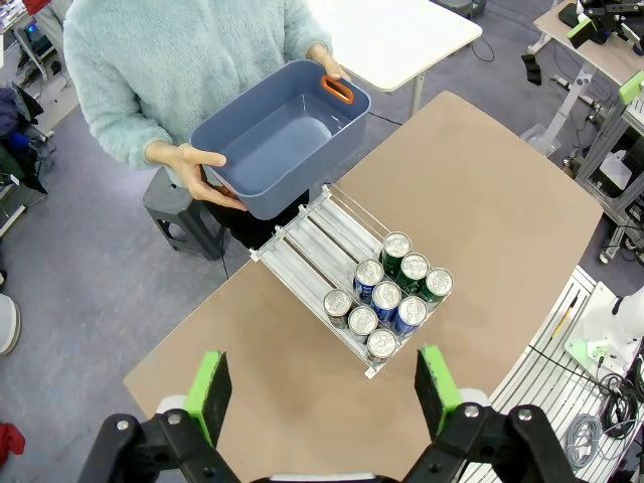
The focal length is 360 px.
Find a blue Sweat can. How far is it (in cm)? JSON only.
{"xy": [385, 299], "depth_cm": 61.5}
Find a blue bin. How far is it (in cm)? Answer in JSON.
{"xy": [294, 126], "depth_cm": 69.9}
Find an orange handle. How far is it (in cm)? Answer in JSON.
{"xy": [332, 86], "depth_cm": 64.1}
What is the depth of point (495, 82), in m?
2.240
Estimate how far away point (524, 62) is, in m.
2.284
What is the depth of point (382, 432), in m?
0.652
